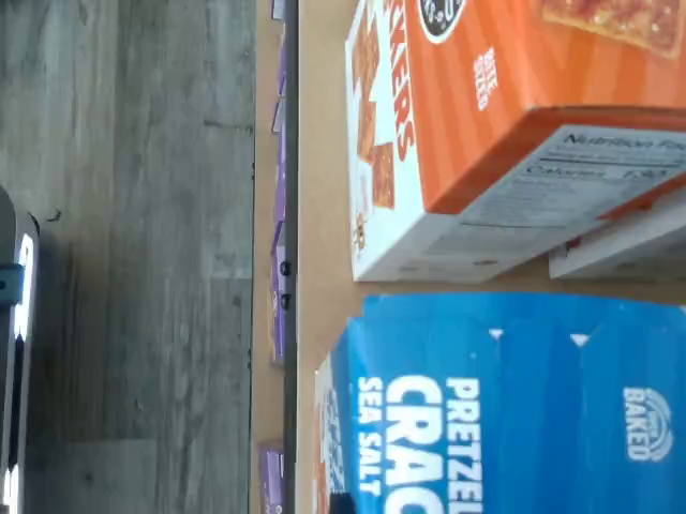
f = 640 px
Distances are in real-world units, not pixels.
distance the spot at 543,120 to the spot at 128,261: 97 centimeters.
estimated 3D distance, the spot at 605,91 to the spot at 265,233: 89 centimeters.
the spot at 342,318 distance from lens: 34 centimeters.
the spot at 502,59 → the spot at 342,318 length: 20 centimeters.
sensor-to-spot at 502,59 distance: 15 centimeters.
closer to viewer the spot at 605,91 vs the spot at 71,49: The spot at 605,91.
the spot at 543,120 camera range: 15 centimeters.
